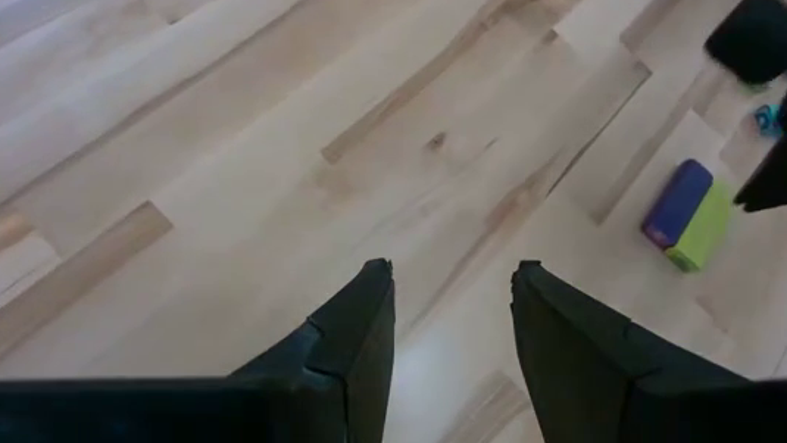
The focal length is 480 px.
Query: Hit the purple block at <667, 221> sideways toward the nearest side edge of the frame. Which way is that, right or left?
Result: Right.
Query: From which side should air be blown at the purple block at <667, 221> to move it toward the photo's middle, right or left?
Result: Right.
